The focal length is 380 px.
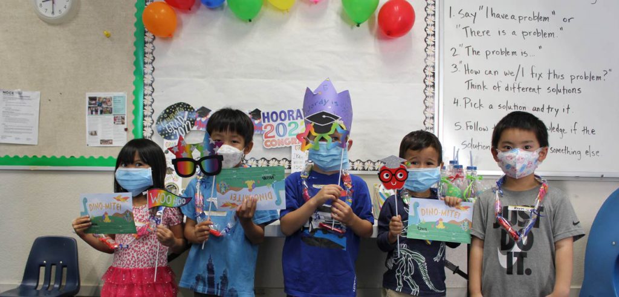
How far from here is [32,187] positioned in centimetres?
265

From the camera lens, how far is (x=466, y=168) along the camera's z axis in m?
2.12

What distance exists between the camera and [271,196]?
1665 mm

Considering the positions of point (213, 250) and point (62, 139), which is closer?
point (213, 250)

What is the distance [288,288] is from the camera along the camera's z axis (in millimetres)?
1751

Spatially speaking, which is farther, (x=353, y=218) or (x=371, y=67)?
(x=371, y=67)

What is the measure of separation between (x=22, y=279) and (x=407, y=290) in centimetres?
255

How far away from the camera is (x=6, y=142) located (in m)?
2.66

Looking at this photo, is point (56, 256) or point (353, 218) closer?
point (353, 218)

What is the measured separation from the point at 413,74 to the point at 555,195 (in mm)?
1286

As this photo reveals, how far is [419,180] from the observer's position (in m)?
1.82

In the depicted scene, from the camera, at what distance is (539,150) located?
5.66ft

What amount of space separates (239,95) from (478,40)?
5.75 ft

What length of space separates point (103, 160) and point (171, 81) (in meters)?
0.72

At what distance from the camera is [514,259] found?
1.67m

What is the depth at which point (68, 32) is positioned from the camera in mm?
2688

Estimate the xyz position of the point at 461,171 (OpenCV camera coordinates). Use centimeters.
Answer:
(82, 13, 206)

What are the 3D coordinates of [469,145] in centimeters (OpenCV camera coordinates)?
(113, -2, 270)

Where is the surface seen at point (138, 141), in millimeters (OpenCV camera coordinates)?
(-852, -35, 1902)

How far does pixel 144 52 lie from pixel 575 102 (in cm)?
310

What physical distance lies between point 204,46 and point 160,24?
0.30 m
